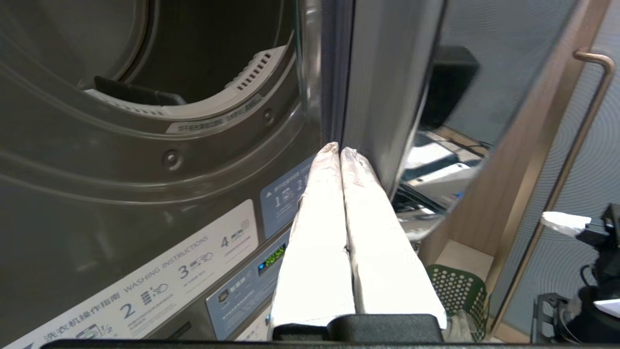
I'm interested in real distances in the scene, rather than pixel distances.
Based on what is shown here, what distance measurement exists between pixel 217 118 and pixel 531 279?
1.255 m

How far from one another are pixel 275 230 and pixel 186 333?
201mm

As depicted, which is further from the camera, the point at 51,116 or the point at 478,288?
the point at 478,288

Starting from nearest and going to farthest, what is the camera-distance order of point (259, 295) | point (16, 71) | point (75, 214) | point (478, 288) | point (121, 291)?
point (16, 71) → point (75, 214) → point (121, 291) → point (259, 295) → point (478, 288)

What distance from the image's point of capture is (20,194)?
0.251m

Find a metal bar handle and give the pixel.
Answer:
(591, 115)

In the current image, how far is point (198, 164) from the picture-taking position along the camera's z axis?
41.1 cm

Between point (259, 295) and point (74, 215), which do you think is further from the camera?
point (259, 295)

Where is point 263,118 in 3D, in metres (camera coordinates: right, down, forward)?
(-0.074, -0.092, 0.501)

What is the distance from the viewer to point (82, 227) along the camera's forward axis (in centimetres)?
29.2

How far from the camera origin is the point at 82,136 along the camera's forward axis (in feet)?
0.974

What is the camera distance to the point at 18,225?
0.832ft

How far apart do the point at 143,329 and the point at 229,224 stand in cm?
16.0

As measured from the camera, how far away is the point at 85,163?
30.2cm

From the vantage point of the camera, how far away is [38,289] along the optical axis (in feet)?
0.899

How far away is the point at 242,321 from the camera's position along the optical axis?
53.6 cm

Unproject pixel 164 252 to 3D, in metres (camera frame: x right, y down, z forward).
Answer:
(-0.169, 0.087, 0.370)

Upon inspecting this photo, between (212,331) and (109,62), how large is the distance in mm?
610

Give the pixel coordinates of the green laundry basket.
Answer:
(457,291)
